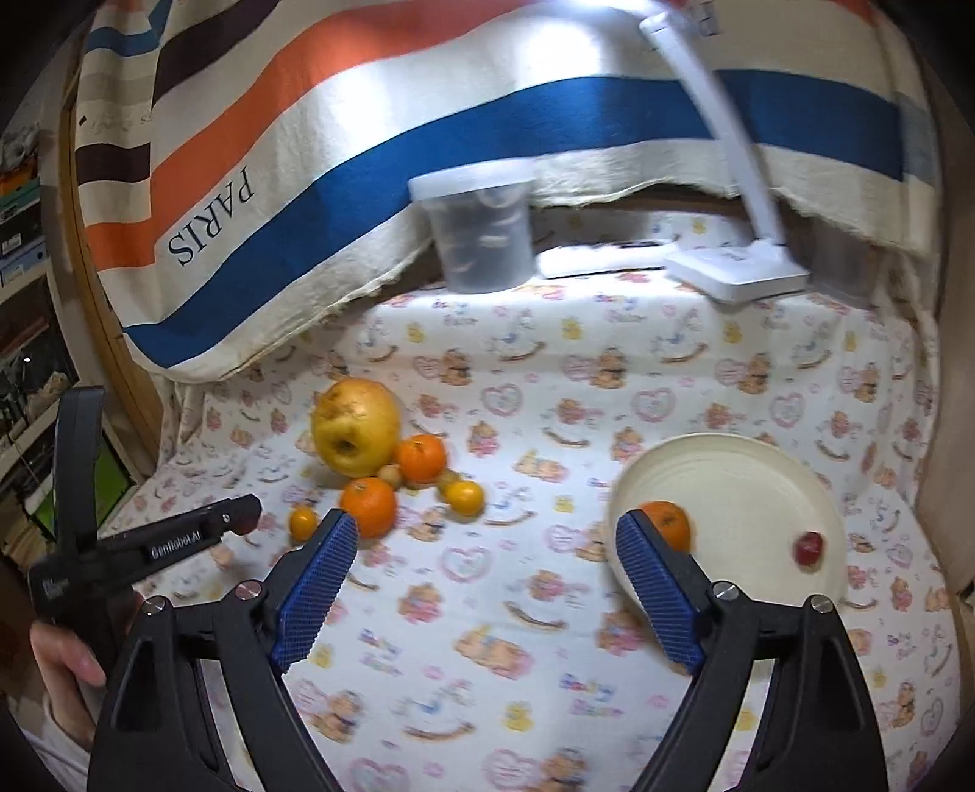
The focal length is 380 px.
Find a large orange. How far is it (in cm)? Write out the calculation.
Position in the image: (421, 455)
Opposite edges: (412, 436), (434, 481)
Apparent size = √((434 − 412)² + (481 − 436)²) = 50 px
Real size ≈ 4.3 cm
Depth = focal length × real size / apparent size = 380 × 4.3 / 50 = 32.7 cm
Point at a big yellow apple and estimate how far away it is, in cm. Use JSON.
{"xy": [357, 416], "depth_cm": 30.3}
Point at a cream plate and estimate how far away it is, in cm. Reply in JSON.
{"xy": [746, 496], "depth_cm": 24.2}
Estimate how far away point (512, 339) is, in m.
0.296
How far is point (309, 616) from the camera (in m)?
0.074
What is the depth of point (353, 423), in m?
0.301
